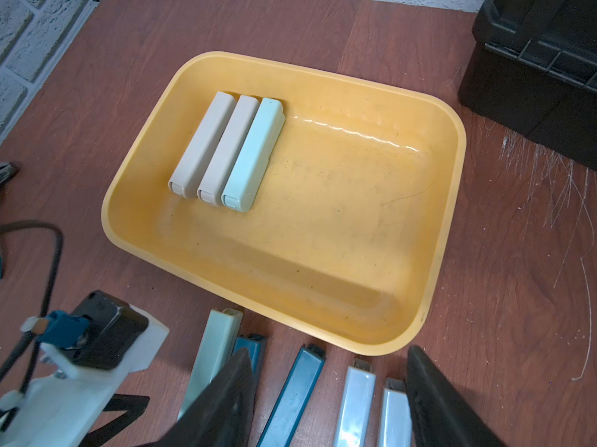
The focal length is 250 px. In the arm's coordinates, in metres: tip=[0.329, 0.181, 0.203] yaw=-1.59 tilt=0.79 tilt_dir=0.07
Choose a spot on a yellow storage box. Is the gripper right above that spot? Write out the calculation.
Yellow storage box: pixel (333, 216)
Spot straight below the gripper: (346, 334)
Gap right in the image ~ -0.016 m
Gap up in the image ~ 0.121 m
Image right, in the arm's axes = (cos(yaw), sin(yaw)) = (cos(-1.59), sin(-1.59)) = (-0.019, -1.000)
Image up, in the arm's axes = (-sin(yaw), cos(yaw)) = (1.000, -0.019)
Move = gap right * image right + gap up * image up = -0.016 * (-0.019, -1.000) + 0.121 * (1.000, -0.019) = (0.121, 0.014) m
Target = tip + move = (0.329, 0.181) + (0.121, 0.014) = (0.450, 0.195) m
Distance to move = sqrt(0.121**2 + 0.014**2) = 0.122 m
Lined up (within 0.02 m)? 0.122 >= 0.02, so no
